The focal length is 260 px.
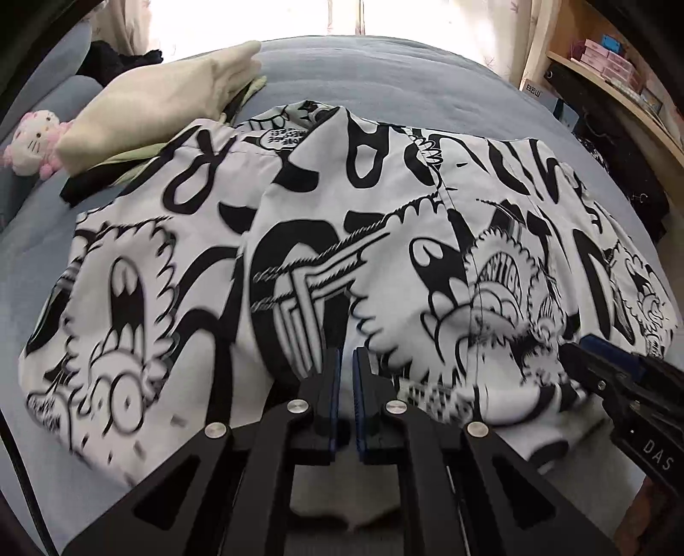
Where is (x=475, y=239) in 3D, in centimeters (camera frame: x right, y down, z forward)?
(9.2, -3.4, 16.2)

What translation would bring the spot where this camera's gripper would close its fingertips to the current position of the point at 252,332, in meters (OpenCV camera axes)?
(-0.047, -0.012, 0.006)

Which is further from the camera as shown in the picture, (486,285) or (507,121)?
(507,121)

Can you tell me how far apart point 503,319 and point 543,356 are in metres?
0.04

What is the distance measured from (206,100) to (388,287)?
28.1cm

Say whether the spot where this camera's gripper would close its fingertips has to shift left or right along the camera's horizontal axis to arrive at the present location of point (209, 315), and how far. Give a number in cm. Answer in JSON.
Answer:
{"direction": "left", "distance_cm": 7.7}

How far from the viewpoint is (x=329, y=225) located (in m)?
0.17

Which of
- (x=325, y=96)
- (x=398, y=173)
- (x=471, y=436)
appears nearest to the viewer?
(x=471, y=436)

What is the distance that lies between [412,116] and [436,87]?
209mm

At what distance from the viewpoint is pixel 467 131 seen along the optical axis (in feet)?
1.00

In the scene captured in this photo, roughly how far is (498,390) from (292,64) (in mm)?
651

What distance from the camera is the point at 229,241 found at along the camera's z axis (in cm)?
16.1

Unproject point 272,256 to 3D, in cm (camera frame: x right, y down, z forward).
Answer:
(-4.1, -1.9, 15.2)

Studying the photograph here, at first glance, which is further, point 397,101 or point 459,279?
point 397,101

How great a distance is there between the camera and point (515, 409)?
118 millimetres

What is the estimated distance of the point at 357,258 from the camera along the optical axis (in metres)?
0.15

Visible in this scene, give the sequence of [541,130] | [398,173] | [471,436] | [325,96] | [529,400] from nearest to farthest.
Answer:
1. [471,436]
2. [529,400]
3. [398,173]
4. [325,96]
5. [541,130]

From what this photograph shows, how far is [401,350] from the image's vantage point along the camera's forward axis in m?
0.13

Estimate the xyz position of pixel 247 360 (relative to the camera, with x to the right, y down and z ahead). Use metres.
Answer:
(-0.050, 0.038, 0.131)

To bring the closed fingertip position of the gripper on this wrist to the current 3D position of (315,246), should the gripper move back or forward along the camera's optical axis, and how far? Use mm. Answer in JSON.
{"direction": "forward", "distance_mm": 27}

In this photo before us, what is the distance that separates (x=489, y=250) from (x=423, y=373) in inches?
3.77

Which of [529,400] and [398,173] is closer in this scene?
[529,400]

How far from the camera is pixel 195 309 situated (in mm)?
143

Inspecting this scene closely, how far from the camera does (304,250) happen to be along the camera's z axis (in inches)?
6.13

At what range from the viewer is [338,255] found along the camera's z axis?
0.508 feet

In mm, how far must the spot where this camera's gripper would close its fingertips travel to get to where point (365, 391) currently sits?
41

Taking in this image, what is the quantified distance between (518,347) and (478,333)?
34 millimetres
